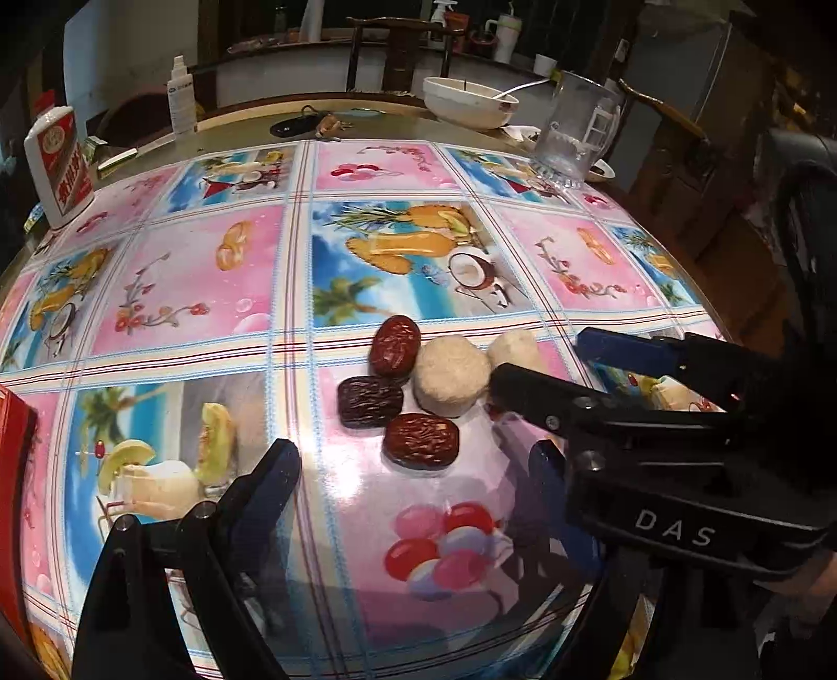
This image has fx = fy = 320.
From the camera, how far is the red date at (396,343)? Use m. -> It's 0.135 m away.
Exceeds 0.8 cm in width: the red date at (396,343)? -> Yep
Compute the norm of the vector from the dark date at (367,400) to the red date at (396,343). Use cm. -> Around 2.8 cm, point to point.
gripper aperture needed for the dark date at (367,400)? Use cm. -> It's about 2.6 cm across.
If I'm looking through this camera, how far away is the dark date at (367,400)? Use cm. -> The camera is 12.1 cm from the dark date at (367,400).
